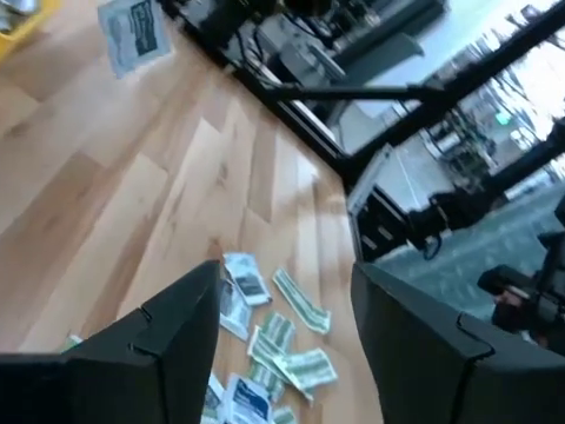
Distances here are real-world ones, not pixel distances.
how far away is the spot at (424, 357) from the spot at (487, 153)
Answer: Approx. 201.5 inches
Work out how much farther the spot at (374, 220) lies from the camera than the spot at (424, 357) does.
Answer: Approx. 29.9 inches
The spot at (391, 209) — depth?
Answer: Approx. 32.6 inches
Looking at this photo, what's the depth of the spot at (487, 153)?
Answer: Approx. 180.2 inches
